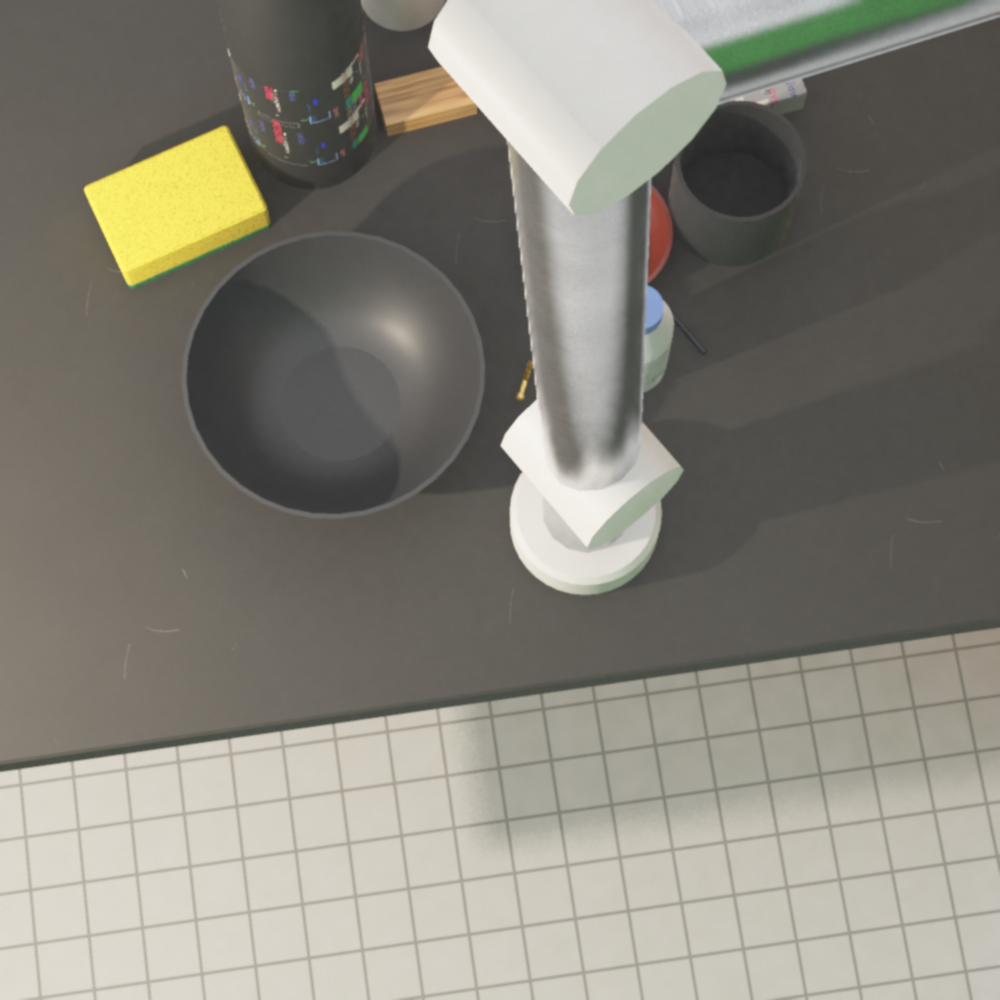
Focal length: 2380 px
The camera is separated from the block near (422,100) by 5.4 ft.
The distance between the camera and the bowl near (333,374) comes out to 5.3 ft.
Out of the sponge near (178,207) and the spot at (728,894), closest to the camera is the sponge near (178,207).
